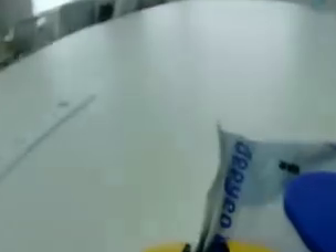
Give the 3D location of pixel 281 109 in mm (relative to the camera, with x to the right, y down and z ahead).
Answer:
(113, -18, 217)

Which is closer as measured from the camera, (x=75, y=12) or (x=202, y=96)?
(x=202, y=96)

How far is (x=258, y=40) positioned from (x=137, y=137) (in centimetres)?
36.7

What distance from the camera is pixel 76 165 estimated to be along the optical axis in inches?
7.58

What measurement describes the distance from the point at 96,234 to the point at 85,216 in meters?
0.02

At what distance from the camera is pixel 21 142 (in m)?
0.24

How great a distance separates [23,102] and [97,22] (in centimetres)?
212.3

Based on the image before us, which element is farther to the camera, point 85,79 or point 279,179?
point 85,79

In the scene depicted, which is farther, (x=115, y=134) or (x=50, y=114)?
(x=50, y=114)

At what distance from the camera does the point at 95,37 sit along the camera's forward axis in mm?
697

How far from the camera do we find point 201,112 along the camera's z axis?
0.23 meters

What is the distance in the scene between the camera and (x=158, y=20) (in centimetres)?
77.4

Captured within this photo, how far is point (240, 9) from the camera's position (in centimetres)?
88.6

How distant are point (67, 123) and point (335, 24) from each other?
91.1 centimetres

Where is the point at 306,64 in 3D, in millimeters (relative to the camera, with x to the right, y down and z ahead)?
(216, -103, 317)

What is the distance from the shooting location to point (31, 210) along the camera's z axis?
0.15 meters

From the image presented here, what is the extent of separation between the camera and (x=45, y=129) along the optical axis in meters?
0.25
